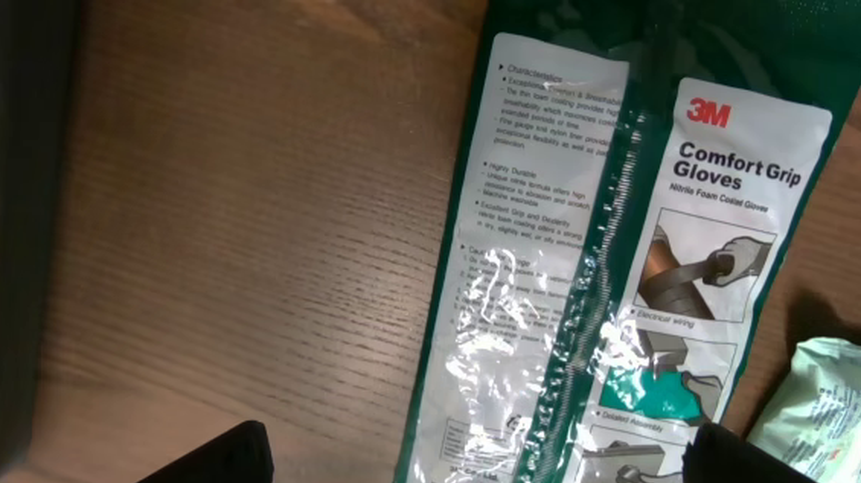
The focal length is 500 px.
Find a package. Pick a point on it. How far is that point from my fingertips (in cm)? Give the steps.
Where the fingertips would meet: at (469, 450), depth ≈ 9.5 cm
Package: at (659, 107), depth ≈ 17.7 cm
Ahead = object depth - fingertip depth = 17.7 - 9.5 = 8.2 cm
Right of the fingertips ≈ 6.7 cm
Down from the fingertips ≈ -9.4 cm
Distance = √(ahead² + right² + down²) = √(8.2² + 6.7² + (-9.4)²) = 14.2 cm
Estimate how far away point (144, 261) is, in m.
0.217
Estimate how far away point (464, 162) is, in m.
0.190
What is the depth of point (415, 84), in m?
0.192
